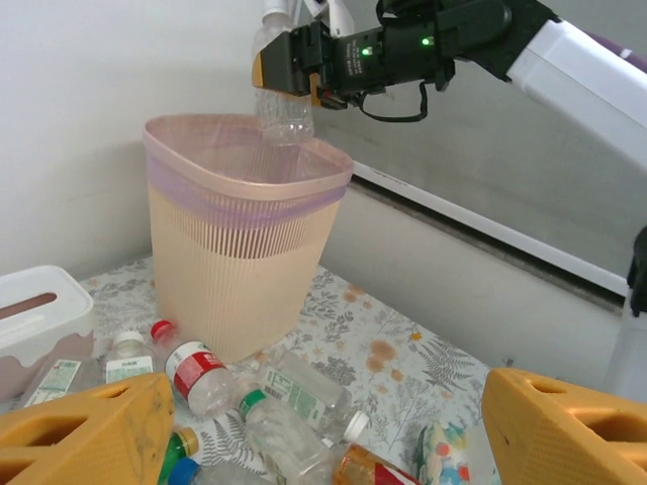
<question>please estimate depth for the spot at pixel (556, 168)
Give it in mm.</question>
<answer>About 664 millimetres from the camera.</answer>
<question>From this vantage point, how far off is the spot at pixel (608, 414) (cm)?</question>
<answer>I'd say 7.0 centimetres.</answer>
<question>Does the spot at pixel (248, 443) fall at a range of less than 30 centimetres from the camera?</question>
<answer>no</answer>
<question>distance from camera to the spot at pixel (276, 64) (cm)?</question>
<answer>40.8 centimetres from the camera.</answer>
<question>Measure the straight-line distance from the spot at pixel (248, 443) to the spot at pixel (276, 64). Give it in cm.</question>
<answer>The distance is about 44.3 centimetres.</answer>
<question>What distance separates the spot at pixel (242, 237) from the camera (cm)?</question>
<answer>Estimated at 46.5 centimetres.</answer>
